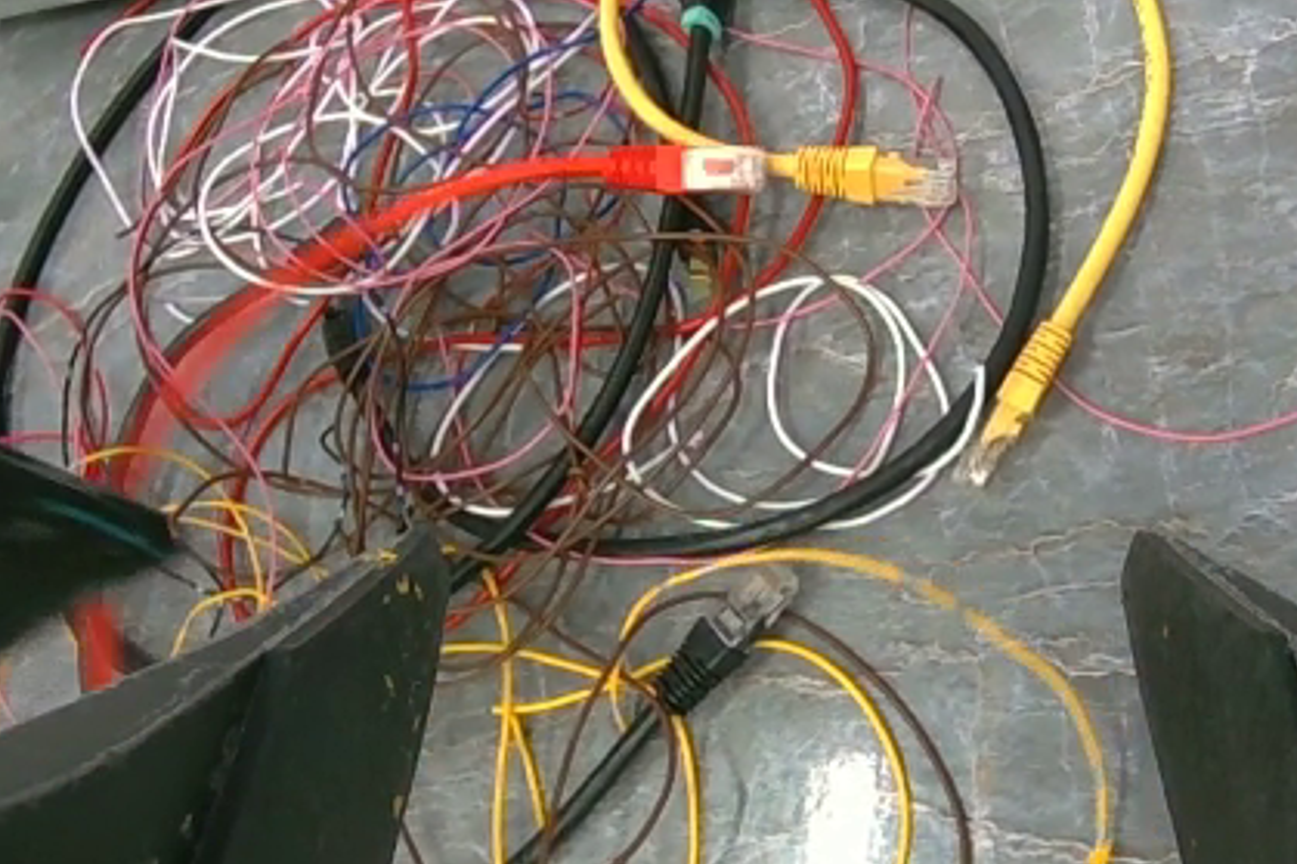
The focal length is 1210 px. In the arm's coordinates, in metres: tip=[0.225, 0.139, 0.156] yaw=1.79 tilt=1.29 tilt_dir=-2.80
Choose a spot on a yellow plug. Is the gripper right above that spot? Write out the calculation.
Yellow plug: at (855, 174)
Where the gripper would land: (1038, 719)
Gap right in the image: about -0.032 m
Gap up in the image: about 0.139 m
Image right, in the arm's axes = (cos(yaw), sin(yaw)) = (cos(1.79), sin(1.79)) = (-0.217, 0.976)
Image up, in the arm's axes = (-sin(yaw), cos(yaw)) = (-0.976, -0.217)
Move = gap right * image right + gap up * image up = -0.032 * (-0.217, 0.976) + 0.139 * (-0.976, -0.217) = (-0.129, -0.061) m
Goal = tip + move = (0.225, 0.139) + (-0.129, -0.061) = (0.096, 0.078) m
Length of the move = sqrt((-0.129)^2 + (-0.061)^2) = 0.143 m
Lined up (within 0.02 m)? 0.143 >= 0.02, so no
